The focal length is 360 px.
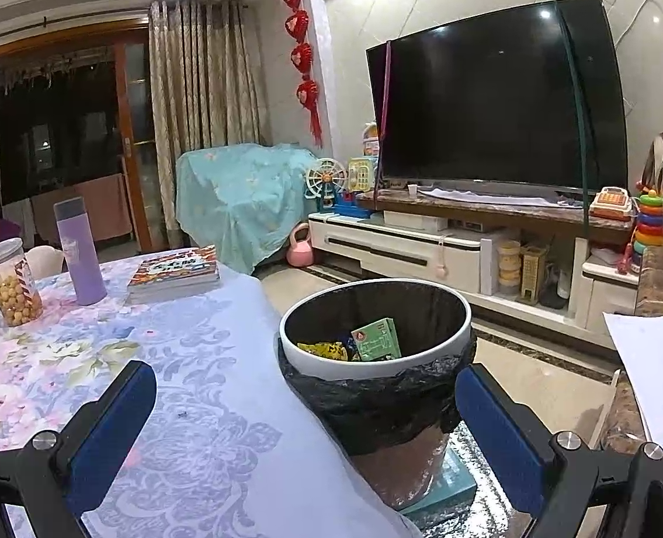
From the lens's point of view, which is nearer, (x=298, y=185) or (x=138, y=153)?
(x=298, y=185)

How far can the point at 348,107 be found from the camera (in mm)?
2133

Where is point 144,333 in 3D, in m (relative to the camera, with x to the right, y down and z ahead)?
(-0.248, 0.088, 0.430)

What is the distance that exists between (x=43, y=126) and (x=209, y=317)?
3.702 metres

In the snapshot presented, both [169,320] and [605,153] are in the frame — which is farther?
[605,153]

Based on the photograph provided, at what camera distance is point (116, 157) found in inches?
124.77

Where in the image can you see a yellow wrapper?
(325, 351)

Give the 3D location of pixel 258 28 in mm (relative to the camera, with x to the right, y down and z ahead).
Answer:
(-615, -2153, 2656)

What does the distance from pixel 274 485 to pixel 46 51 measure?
3.338 meters

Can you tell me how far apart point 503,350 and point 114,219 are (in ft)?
12.505

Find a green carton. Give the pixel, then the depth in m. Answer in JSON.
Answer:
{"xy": [376, 339], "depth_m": 0.433}

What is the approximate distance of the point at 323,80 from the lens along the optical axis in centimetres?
208.0

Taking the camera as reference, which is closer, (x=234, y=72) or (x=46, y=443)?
(x=46, y=443)

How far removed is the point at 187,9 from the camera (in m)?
2.221

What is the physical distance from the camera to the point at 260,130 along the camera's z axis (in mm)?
2947

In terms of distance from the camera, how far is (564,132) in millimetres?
1020

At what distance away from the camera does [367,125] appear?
203.6 cm

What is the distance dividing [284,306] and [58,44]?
274.5cm

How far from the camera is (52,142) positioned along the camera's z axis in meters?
2.671
